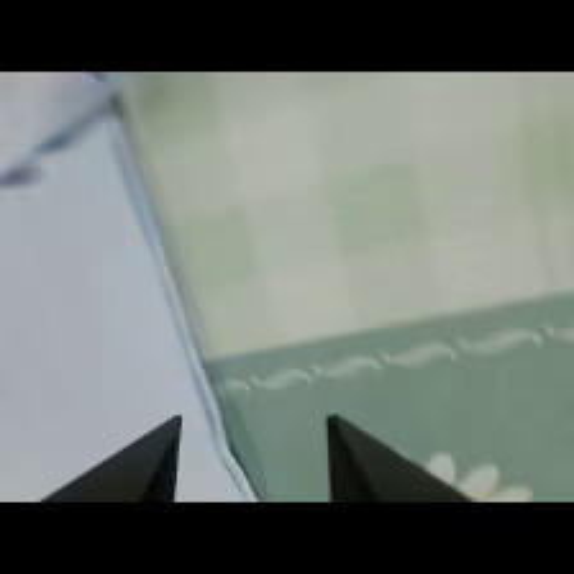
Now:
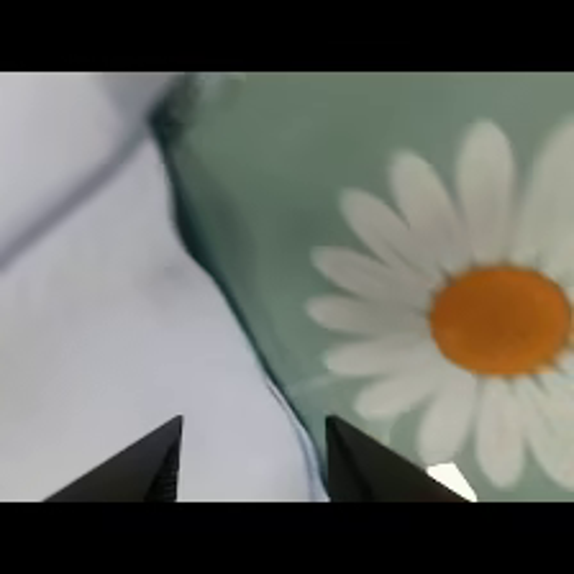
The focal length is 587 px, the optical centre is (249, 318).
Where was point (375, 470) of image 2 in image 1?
on the gripper
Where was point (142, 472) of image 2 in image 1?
on the gripper
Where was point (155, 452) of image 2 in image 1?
on the gripper
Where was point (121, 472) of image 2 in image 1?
on the gripper
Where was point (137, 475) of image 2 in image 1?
on the gripper
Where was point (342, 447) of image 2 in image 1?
on the gripper
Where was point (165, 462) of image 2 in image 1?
on the gripper
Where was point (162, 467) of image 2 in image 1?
on the gripper
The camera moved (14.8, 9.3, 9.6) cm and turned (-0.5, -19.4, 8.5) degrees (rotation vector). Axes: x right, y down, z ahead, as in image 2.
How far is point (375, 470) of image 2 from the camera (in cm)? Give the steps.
Same point in image 1: it moves with the camera, so can't triangulate
Estimated depth ~ 15.0 cm
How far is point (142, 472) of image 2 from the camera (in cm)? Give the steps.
Same point in image 1: it moves with the camera, so can't triangulate
Estimated depth ~ 14.6 cm
